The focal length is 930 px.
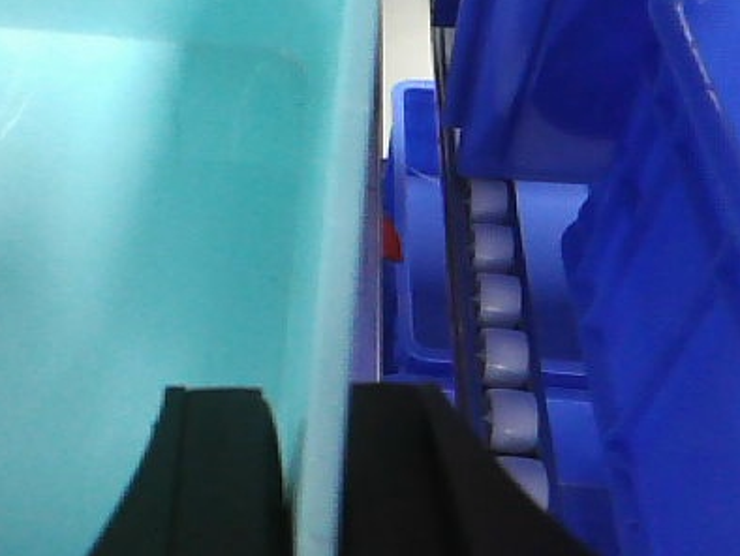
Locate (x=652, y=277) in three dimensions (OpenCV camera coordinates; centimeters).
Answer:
(11.7, -0.1, 40.3)

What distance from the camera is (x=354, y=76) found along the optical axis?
5.50 inches

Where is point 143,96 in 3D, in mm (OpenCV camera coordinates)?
(-57, -46, 229)

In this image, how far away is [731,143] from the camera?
1.123 ft

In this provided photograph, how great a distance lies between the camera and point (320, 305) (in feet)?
0.377

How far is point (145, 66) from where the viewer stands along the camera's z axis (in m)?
0.233

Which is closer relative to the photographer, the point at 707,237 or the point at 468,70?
the point at 707,237

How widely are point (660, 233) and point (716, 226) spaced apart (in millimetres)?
52

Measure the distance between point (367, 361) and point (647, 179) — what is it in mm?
143

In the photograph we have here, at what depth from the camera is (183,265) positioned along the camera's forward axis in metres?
0.226

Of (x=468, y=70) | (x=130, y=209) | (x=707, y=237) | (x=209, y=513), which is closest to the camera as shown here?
(x=209, y=513)

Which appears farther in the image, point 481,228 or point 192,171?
point 481,228

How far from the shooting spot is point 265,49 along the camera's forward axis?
242 millimetres

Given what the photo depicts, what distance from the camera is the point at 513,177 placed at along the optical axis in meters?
0.538

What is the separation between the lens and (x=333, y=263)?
119 mm

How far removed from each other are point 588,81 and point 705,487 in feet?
0.704

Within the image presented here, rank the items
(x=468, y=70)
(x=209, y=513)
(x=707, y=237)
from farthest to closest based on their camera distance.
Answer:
1. (x=468, y=70)
2. (x=707, y=237)
3. (x=209, y=513)

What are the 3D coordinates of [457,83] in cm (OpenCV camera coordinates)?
(4.8, -10.7, 51.3)

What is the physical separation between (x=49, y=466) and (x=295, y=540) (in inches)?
5.95

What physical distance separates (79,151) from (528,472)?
0.293m

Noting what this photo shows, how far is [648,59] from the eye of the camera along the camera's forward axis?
0.419m

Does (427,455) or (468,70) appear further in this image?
(468,70)

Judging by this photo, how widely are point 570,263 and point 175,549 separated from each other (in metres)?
0.445
